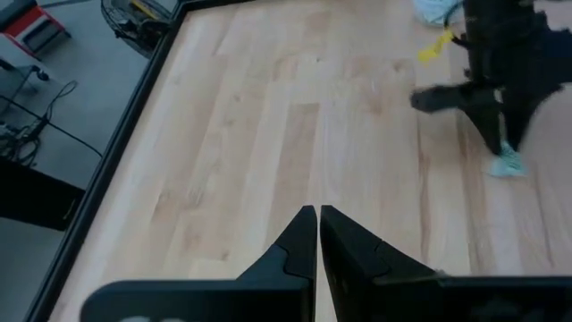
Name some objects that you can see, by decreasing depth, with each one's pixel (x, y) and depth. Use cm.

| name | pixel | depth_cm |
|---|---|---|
| red and black stool | [23, 22] | 246.6 |
| black equipment | [29, 195] | 143.7 |
| yellow object | [432, 52] | 43.6 |
| black equipment | [517, 62] | 27.4 |

